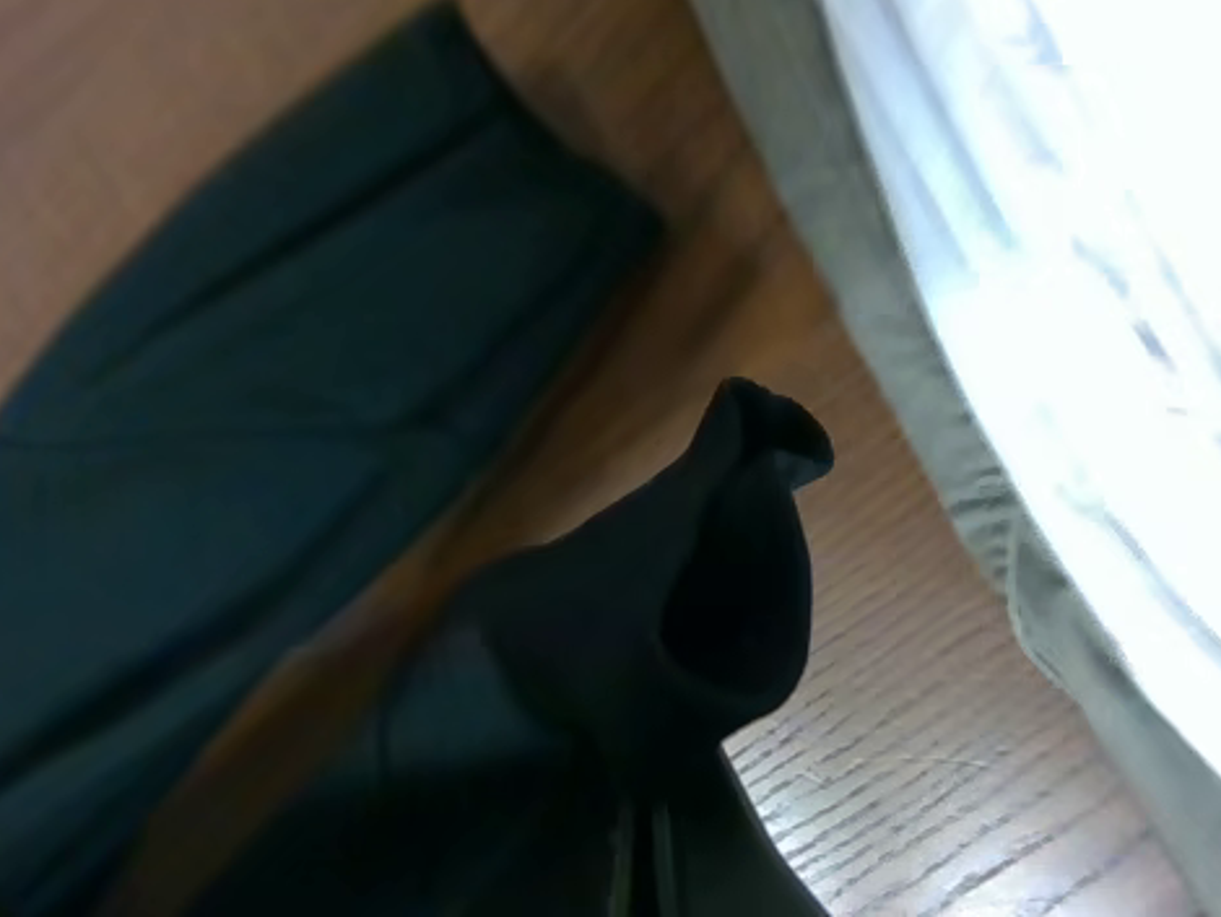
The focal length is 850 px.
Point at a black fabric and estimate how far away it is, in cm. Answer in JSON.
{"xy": [274, 396], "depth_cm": 25.0}
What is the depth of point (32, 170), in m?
0.261
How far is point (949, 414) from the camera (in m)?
0.200
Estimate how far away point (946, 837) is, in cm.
22.1
